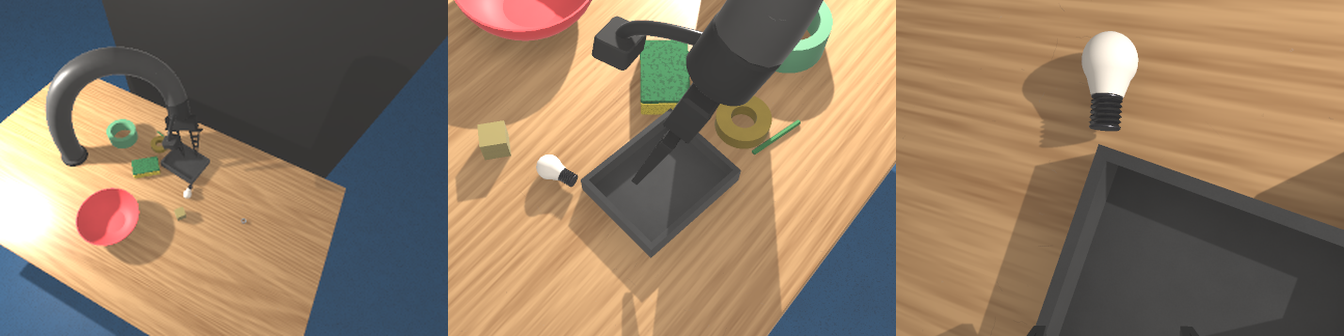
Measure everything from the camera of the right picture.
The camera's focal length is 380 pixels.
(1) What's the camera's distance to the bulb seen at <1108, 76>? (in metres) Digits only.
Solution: 0.186
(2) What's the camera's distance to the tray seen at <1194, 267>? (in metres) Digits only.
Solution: 0.191
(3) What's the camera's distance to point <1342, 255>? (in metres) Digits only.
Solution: 0.174
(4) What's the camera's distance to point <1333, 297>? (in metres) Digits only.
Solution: 0.174
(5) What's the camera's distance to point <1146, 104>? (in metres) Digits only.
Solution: 0.206
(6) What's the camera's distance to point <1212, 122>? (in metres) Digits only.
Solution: 0.196
